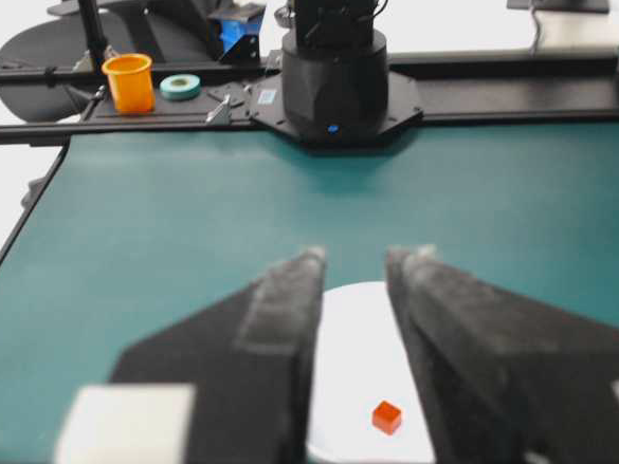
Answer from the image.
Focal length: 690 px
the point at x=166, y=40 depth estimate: 1815 millimeters
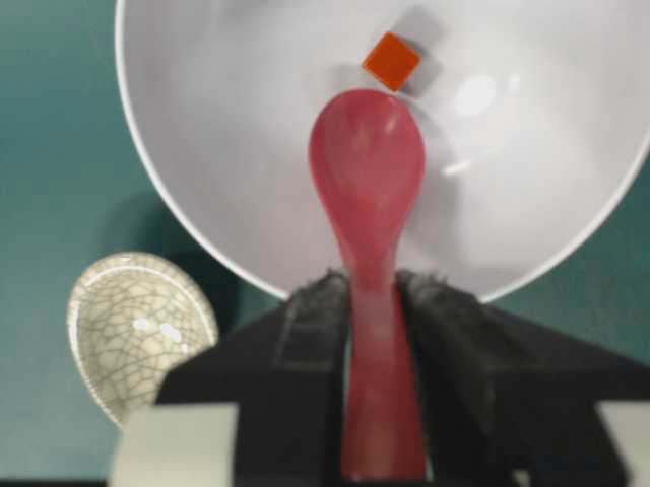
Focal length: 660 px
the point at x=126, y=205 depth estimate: 280 millimeters
